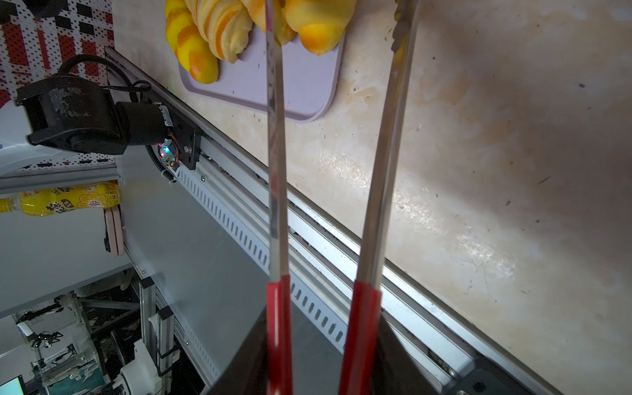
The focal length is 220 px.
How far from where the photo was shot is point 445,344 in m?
0.188

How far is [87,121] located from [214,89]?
6.11 inches

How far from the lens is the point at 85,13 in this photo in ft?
1.512

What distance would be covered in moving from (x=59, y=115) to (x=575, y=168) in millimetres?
477

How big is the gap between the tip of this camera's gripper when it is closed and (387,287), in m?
0.138

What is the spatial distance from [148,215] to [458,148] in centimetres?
65.8

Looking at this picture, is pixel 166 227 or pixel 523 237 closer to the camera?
pixel 523 237

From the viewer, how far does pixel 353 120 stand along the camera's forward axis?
0.649ft

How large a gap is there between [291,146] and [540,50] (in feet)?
0.655

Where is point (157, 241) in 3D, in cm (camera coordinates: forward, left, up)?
(54.4, 40.1, -11.2)

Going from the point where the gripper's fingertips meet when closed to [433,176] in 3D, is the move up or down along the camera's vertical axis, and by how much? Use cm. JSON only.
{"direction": "up", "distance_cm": 6.2}

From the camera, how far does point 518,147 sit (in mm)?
139

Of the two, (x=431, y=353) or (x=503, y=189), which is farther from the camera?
(x=431, y=353)

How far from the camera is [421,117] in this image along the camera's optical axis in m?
0.166

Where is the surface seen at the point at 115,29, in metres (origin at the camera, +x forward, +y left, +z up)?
(0.455, 0.424, 0.316)

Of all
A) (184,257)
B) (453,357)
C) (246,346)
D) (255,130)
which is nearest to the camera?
(246,346)

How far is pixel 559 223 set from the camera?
13.5 centimetres

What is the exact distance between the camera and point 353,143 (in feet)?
0.661

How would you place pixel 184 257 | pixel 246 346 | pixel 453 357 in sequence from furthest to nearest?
pixel 184 257 > pixel 453 357 > pixel 246 346

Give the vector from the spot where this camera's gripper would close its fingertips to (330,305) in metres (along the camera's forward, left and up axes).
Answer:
(0.158, -0.012, -0.070)

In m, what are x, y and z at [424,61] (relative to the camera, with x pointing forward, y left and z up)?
(0.158, -0.075, 0.088)

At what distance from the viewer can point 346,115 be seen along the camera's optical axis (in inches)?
7.89

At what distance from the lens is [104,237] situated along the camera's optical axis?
2.347 feet

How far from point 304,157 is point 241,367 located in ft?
0.634

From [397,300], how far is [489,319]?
68 millimetres

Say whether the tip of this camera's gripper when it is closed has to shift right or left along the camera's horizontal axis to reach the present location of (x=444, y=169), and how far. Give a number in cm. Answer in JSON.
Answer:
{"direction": "right", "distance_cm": 9.3}
